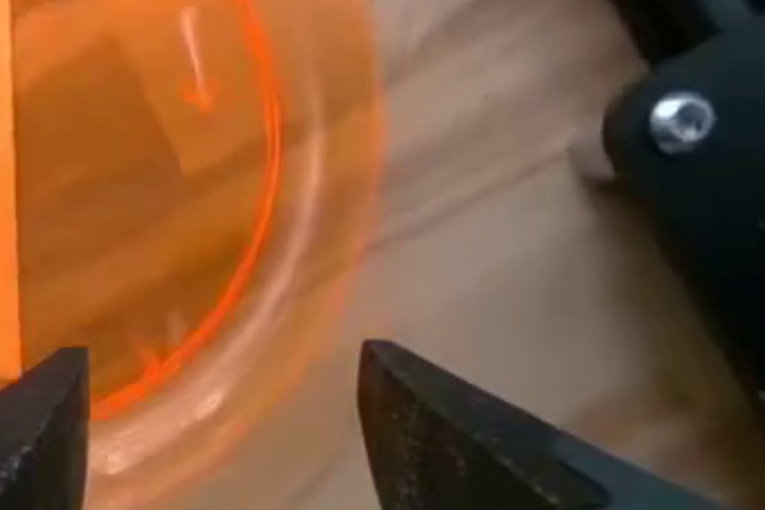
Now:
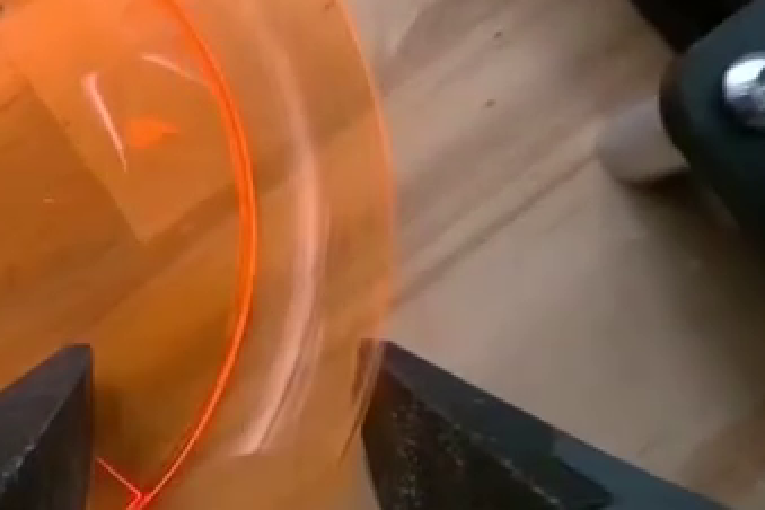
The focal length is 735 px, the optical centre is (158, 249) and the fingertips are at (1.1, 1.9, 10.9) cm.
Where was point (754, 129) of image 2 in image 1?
[666, 155]
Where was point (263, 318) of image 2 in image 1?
[268, 247]
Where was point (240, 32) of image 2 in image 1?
[284, 19]
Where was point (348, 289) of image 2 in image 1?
[337, 237]
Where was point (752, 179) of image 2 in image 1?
[660, 195]
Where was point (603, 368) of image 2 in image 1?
[536, 328]
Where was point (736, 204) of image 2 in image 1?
[651, 212]
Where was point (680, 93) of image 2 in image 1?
[617, 119]
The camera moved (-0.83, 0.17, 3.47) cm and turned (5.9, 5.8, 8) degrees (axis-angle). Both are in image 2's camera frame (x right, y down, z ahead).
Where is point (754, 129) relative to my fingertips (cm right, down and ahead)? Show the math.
In image 1: (666, 155)
Lens distortion: small
With the camera's turn undone = (666, 155) rotated by (-5.9, -5.8, -8) degrees = (547, 175)
Disparity in x = 547 - 754 = -207 px
Pixels from centre = 547 - 158 = 389 px
Depth = (focal length * move right - pixels from centre * move ahead) / disparity = (735 * (-0.83) - 389 * 3.47) / (-207) = (-610.05 - 1349.83) / (-207) = -1959.88 / (-207) = 9.5 cm
Right of the camera = (x - centre x) * depth / focal length = (754 - 158) * 9.5 / 735 = 7.7 cm
Down from the camera = (y - centre y) * depth / focal length = (129 - 249) * 9.5 / 735 = -1.6 cm
From the fingertips = (right, down, depth) - fingertips = (7.7, -1.6, 9.5) - (1.1, 1.9, 10.9) = (6.6, -3.5, -1.4) cm
Between the fingers? no
